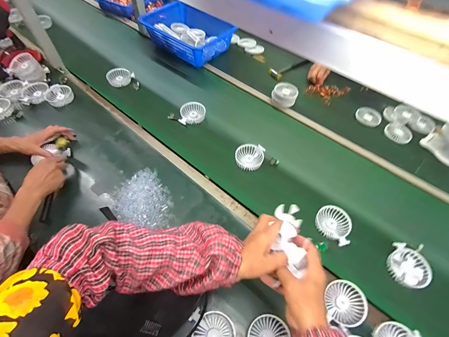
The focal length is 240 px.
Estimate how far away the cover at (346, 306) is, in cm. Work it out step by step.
Edge pixels: (346, 280), (346, 328)
Physical size ≈ 11.0 cm
Size in the image = 328 - 280 = 48 px
Depth = focal length * physical size / size in the image = 240 * 11.0 / 48 = 55.0 cm
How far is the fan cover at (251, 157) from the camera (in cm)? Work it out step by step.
Edge pixels: (234, 157), (264, 157)
Physical size ≈ 9.9 cm
Size in the image = 264 - 234 = 30 px
Depth = focal length * physical size / size in the image = 240 * 9.9 / 30 = 79.2 cm
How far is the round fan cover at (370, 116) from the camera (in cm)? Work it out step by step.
Edge pixels: (354, 117), (381, 117)
Physical size ≈ 10.3 cm
Size in the image = 381 - 354 = 27 px
Depth = focal length * physical size / size in the image = 240 * 10.3 / 27 = 91.6 cm
